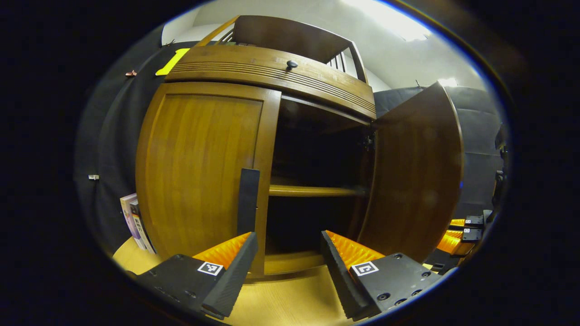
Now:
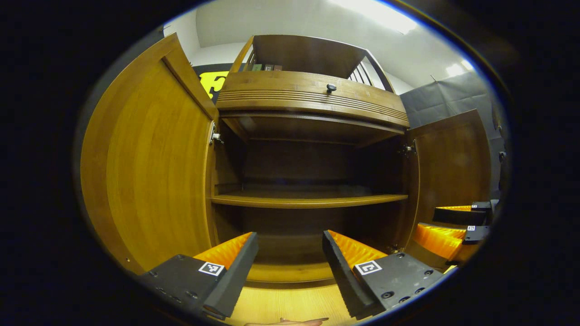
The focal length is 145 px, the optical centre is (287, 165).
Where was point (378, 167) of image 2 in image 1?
[335, 158]
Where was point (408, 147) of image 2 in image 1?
[369, 140]
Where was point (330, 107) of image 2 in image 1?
[286, 83]
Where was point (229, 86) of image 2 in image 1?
[186, 58]
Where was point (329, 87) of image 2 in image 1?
[290, 63]
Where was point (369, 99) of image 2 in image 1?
[335, 83]
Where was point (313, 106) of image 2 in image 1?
[266, 80]
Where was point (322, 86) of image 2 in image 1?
[283, 62]
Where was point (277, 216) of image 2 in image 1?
hidden
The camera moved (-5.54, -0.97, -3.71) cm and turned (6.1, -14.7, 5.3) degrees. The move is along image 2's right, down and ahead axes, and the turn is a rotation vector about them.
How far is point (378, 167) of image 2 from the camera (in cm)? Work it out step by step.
Match in image 1: (335, 158)
Lens distortion: too large to triangulate
Depth by eye: about 50.5 cm
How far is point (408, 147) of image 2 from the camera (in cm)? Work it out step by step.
Match in image 1: (369, 140)
Lens distortion: too large to triangulate
Depth by eye: about 32.4 cm
